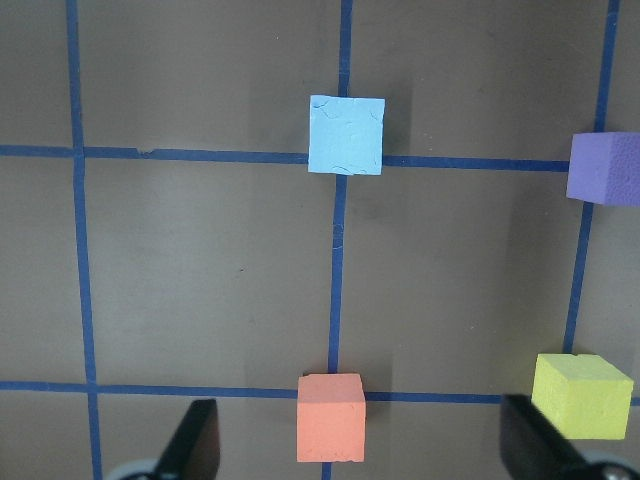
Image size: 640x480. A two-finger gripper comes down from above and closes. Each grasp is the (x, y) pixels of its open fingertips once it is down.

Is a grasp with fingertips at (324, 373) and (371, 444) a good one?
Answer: Yes

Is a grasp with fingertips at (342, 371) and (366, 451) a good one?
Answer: Yes

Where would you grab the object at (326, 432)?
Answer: [[288, 414], [372, 414]]

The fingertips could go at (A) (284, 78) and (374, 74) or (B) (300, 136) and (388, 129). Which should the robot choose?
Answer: B

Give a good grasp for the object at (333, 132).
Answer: [[298, 136], [390, 137]]

